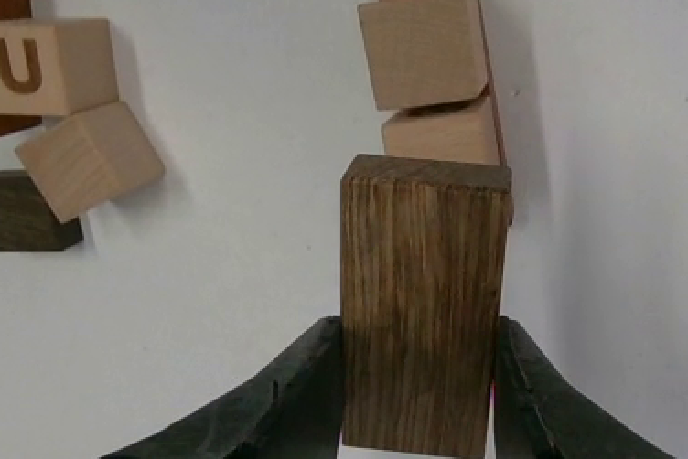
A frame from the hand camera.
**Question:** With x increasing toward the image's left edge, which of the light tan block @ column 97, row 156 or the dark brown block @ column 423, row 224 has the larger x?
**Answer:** the light tan block

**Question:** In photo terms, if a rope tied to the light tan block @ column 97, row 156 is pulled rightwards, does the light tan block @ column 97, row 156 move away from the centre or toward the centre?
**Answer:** toward the centre

